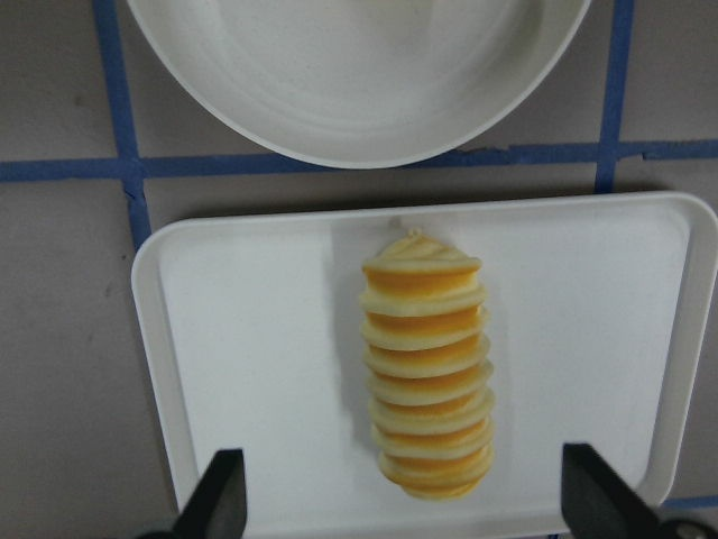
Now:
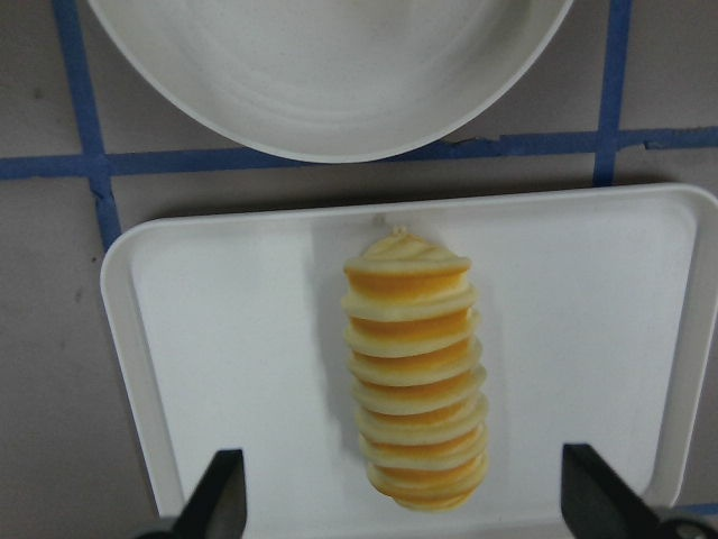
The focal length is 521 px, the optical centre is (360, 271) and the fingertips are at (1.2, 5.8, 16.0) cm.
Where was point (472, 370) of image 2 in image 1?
[481, 363]
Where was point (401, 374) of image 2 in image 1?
[414, 366]
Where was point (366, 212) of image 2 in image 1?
[383, 215]
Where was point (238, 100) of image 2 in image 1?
[267, 109]
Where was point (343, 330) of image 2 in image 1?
[360, 325]
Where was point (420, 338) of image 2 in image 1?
[433, 332]
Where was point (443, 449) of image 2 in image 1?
[452, 439]
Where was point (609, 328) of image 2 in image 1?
[608, 327]
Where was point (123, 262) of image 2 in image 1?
[153, 260]
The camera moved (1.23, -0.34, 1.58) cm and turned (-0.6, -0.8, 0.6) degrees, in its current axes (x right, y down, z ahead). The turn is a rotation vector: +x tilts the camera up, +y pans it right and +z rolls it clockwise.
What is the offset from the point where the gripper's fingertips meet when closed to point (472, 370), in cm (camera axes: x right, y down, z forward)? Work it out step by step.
Same point in image 1: (481, 363)
Lens distortion: small
Without the rotation = (481, 363) rotated by (0.6, 0.8, -0.6) degrees = (489, 356)
Disparity in x = 489 - 472 = 17 px
Pixels from centre = 489 - 360 = 129 px
Depth = (focal length × move right - pixels from centre × move ahead) / disparity = (521 × 1.23 - 129 × 1.58) / 17 = (640.83 - 203.82) / 17 = 437.01 / 17 = 25.7 cm
Right of the camera = (x - centre x) × depth / focal length = (472 - 360) × 25.7 / 521 = 5.5 cm
Down from the camera = (y - centre y) × depth / focal length = (370 - 271) × 25.7 / 521 = 4.9 cm
Offset = (right, down, depth) - fingertips = (5.5, 4.9, 25.7) - (1.2, 5.8, 16.0) = (4.3, -0.9, 9.7) cm
Between the fingers? no
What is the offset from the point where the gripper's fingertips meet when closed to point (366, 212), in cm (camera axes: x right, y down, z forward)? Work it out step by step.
Same point in image 1: (383, 215)
Lens distortion: small
Without the rotation = (383, 215) rotated by (0.6, 0.8, -0.6) degrees = (390, 209)
Disparity in x = 390 - 366 = 24 px
Pixels from centre = 390 - 360 = 30 px
Depth = (focal length × move right - pixels from centre × move ahead) / disparity = (521 × 1.23 - 30 × 1.58) / 24 = (640.83 - 47.4) / 24 = 593.43 / 24 = 24.7 cm
Right of the camera = (x - centre x) × depth / focal length = (366 - 360) × 24.7 / 521 = 0.3 cm
Down from the camera = (y - centre y) × depth / focal length = (212 - 271) × 24.7 / 521 = -2.8 cm
Offset = (right, down, depth) - fingertips = (0.3, -2.8, 24.7) - (1.2, 5.8, 16.0) = (-0.9, -8.6, 8.7) cm
Between the fingers? no
